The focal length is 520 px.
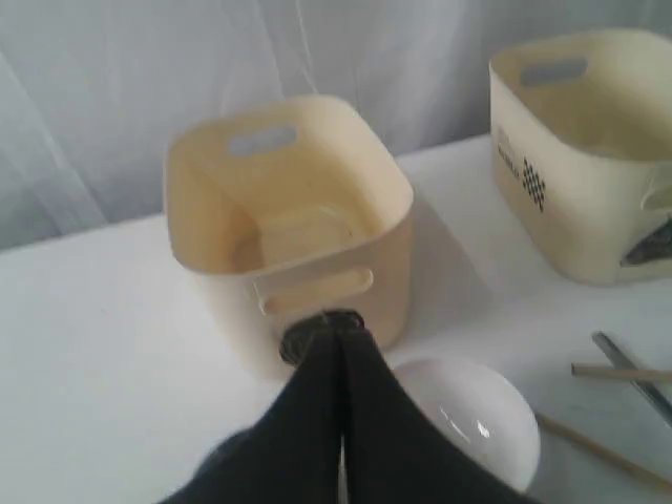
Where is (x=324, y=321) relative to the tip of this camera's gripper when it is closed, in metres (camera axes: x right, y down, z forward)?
(-0.009, 0.037, 0.261)

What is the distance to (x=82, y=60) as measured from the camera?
22.53 inches

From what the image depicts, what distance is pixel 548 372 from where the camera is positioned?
1.335 ft

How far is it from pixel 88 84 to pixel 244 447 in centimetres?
61.3

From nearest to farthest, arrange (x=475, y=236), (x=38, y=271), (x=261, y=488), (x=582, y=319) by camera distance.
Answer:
1. (x=261, y=488)
2. (x=582, y=319)
3. (x=475, y=236)
4. (x=38, y=271)

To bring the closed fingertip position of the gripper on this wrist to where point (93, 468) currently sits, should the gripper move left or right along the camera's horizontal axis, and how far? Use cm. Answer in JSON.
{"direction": "left", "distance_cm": 18.2}

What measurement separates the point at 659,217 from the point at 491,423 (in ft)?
0.67

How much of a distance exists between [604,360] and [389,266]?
194mm

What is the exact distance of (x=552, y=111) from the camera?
1.888 ft

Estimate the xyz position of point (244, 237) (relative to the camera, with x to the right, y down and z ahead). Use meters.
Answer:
(-0.099, 0.010, 0.565)

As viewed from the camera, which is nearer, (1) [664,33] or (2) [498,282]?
(2) [498,282]

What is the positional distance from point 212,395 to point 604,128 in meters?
0.50

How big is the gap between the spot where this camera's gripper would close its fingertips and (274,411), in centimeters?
3.9

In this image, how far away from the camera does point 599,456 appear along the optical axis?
1.156 ft

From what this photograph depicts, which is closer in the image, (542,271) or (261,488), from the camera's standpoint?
(261,488)

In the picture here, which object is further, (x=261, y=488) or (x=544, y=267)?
(x=544, y=267)

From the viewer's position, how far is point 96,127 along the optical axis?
623mm

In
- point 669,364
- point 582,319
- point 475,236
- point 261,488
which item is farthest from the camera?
point 475,236

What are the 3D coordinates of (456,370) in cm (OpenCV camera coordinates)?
(8.7, 10.1, 37.2)

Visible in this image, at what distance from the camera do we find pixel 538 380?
15.83 inches

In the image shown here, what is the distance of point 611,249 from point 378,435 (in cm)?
41.4

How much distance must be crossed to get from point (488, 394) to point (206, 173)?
33.1 cm

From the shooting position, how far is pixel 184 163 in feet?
1.60

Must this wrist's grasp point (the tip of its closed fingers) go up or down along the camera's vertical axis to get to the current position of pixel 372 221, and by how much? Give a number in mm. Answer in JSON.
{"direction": "up", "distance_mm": 40}

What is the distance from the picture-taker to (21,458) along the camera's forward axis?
406mm

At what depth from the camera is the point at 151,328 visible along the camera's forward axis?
19.53 inches

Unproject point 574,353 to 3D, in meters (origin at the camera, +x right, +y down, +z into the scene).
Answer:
(0.193, 0.100, 0.418)
